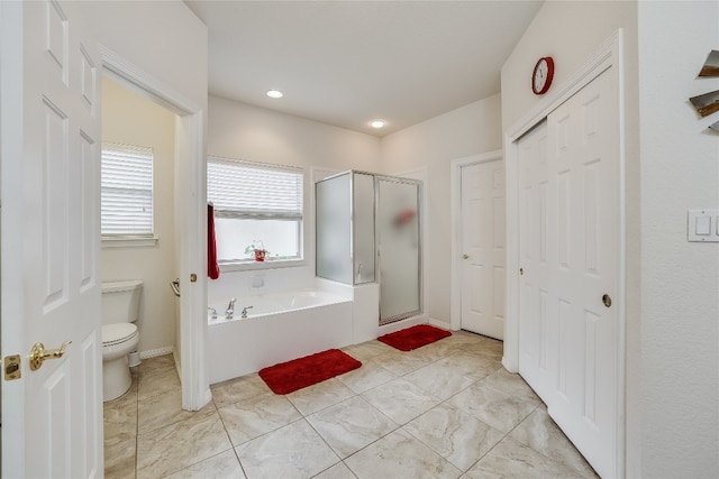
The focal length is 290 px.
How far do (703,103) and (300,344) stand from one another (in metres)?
2.89

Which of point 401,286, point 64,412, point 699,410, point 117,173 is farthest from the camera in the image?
point 401,286

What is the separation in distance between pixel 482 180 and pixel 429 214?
2.50ft

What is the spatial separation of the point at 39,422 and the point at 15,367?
0.24 meters

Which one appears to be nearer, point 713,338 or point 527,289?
point 713,338

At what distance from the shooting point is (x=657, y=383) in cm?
113

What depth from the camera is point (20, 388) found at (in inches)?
27.5

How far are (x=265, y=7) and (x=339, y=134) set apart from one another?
208 cm

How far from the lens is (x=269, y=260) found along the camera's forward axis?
3.37m

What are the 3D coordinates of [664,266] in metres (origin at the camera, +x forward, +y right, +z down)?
(1.12, 1.17, 0.10)

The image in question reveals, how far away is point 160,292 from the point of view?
9.11 ft

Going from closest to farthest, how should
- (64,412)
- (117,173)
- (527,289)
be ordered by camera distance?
(64,412)
(527,289)
(117,173)

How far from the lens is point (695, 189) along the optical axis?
3.61ft

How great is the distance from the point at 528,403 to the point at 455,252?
1769 millimetres

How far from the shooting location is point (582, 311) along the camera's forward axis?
1.55 m

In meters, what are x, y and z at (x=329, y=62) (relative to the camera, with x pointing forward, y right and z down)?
(2.49, -0.25, -1.52)

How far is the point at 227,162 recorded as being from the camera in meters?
3.11

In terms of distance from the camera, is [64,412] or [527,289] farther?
[527,289]

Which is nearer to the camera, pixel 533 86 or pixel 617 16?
pixel 617 16

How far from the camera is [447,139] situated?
3549 millimetres

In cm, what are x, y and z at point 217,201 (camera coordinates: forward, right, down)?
(312, -152, -41)

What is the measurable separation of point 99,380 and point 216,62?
95.6 inches

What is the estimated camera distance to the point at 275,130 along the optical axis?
11.2ft
